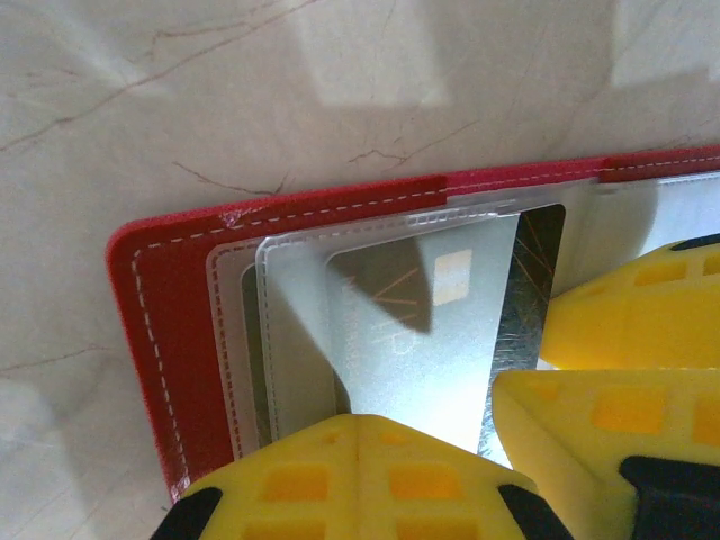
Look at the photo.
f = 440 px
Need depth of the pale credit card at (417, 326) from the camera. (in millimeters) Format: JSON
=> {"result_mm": 91}
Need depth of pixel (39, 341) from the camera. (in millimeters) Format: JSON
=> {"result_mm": 68}
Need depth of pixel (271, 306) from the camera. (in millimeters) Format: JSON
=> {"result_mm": 77}
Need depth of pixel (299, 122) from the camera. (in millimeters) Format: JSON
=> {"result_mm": 70}
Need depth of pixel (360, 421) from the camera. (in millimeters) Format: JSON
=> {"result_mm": 85}
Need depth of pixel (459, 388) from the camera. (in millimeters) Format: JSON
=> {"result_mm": 103}
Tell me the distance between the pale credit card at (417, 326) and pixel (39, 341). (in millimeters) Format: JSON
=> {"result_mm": 66}
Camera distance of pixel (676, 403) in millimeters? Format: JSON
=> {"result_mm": 63}
